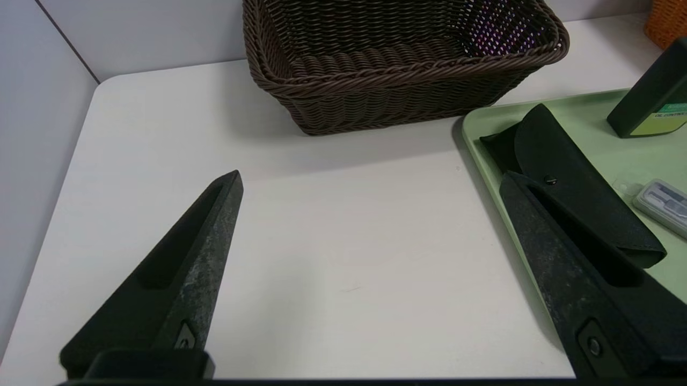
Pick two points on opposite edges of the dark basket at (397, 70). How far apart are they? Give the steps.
True size ~ 26.7 cm
Opposite edges: (249, 67), (541, 67)
Size in pixels = 541 - 249 = 292 px
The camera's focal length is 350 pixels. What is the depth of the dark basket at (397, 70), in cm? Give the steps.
Distance = focal length * true size / size in pixels = 350 * 26.7 / 292 = 32.0 cm
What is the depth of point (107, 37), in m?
0.417
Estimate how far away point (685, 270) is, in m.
0.293
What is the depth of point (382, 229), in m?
0.321
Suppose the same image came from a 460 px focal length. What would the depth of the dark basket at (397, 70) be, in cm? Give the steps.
Distance = focal length * true size / size in pixels = 460 * 26.7 / 292 = 42.1 cm
